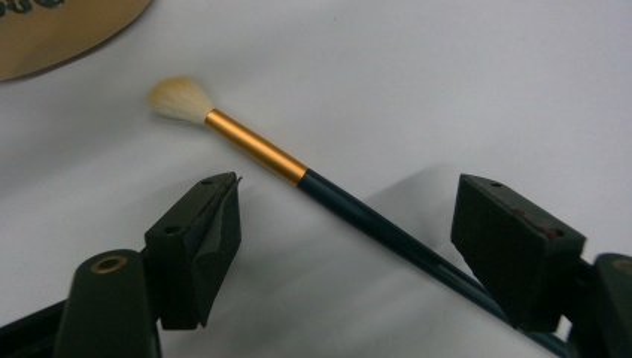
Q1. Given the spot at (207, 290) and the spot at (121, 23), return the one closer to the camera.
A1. the spot at (207, 290)

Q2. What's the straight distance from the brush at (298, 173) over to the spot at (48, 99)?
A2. 8.5 cm

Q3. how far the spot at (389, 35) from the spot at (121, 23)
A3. 9.0 cm

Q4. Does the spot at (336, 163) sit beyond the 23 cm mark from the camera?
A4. no

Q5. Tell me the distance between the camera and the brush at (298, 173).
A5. 10.2 cm

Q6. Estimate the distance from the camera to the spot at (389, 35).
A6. 11.7 cm

